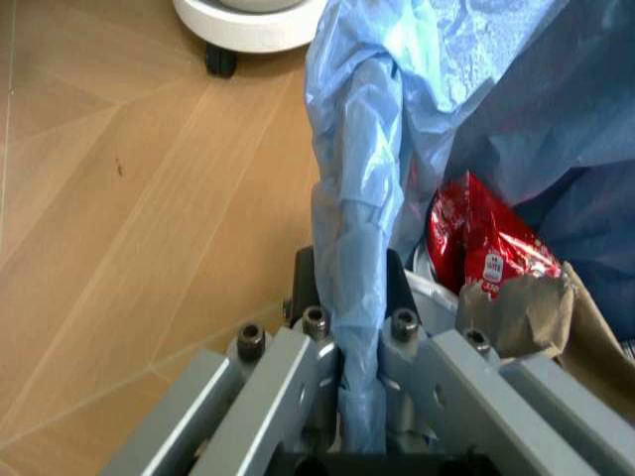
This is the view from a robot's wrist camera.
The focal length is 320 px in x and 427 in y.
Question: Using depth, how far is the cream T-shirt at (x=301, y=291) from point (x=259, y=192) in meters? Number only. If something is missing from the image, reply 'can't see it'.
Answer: can't see it

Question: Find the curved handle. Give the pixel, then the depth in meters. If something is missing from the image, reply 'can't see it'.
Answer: can't see it

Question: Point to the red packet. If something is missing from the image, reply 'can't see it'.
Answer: (x=477, y=248)

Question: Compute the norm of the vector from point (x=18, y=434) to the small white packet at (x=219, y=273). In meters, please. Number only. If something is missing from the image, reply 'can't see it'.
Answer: can't see it

